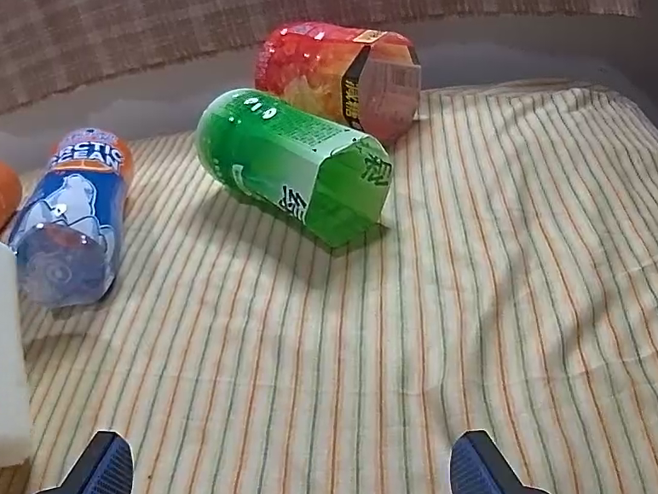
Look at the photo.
Prompt: If you rotated the image a half turn, which side of the blue bottle seen at (67, 230) would the green bottle seen at (313, 169) be on, right or left?
Response: Left.

Prompt: Always grabbing the rightmost remaining item in view, which of the green bottle seen at (313, 169) or the blue bottle seen at (67, 230) gets picked second?
Response: The blue bottle.

